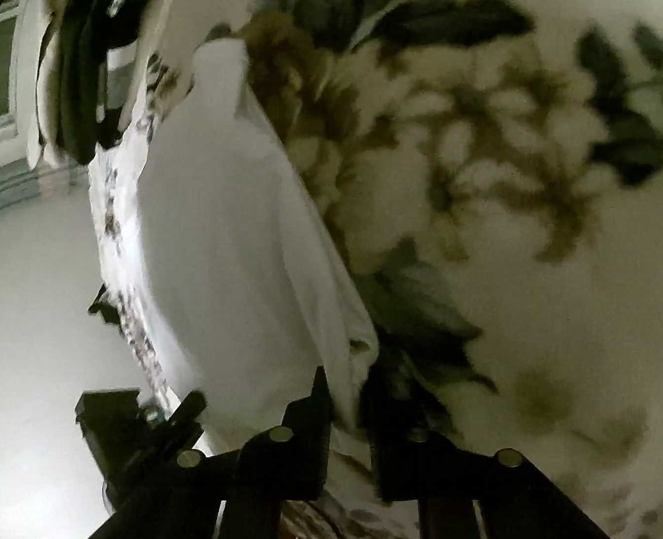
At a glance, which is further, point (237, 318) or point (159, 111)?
point (159, 111)

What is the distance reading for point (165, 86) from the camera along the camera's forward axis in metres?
0.223

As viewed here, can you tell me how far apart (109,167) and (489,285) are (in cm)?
64.3

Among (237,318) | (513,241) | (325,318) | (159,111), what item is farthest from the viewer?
(159,111)

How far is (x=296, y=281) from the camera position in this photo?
122mm

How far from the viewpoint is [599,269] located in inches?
2.44

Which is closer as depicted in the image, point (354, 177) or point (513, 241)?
point (513, 241)

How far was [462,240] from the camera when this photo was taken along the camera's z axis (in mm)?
92

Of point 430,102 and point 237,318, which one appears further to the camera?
point 237,318

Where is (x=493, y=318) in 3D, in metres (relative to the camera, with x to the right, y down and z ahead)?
(0.053, 0.015, 0.089)

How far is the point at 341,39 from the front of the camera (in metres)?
0.101

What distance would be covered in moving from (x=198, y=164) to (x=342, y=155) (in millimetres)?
90

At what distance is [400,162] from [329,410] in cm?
8.8

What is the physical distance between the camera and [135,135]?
308 mm

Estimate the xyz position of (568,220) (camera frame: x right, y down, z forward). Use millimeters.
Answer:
(67, -16, 67)

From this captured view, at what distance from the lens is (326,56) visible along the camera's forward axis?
0.357 ft

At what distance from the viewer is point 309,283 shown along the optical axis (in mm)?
117

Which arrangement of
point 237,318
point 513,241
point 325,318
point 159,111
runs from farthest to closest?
point 159,111 → point 237,318 → point 325,318 → point 513,241

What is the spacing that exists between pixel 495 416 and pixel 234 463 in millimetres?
93

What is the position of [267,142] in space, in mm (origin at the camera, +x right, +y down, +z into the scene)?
(-29, -57, 125)

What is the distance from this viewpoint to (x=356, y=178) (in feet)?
0.377

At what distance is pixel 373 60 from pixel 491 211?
0.234 feet

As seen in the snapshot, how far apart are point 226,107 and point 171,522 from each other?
168 millimetres
